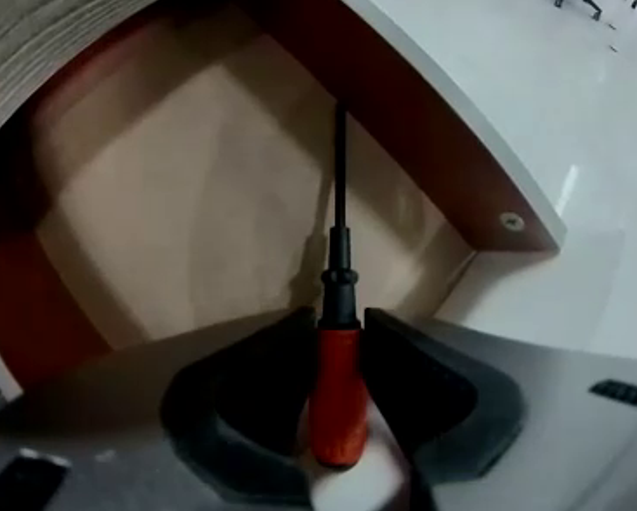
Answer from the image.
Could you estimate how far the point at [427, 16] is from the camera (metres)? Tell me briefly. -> Estimated at 0.883 metres.
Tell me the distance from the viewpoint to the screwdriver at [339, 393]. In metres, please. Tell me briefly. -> Somewhere near 0.112 metres.
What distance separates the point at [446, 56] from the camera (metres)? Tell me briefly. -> I'd estimate 0.815 metres.
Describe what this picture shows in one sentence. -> A black gripper holds a screwdriver with a red handle over what looks like an open drawer with a beige bottom and reddish-brown sides.
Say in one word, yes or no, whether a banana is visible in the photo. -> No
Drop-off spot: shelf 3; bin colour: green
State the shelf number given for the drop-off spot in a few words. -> Shelf 3
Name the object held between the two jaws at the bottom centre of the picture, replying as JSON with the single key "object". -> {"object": "screwdriver"}
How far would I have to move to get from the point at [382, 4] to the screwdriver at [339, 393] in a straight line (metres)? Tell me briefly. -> They're about 1.630 metres apart.
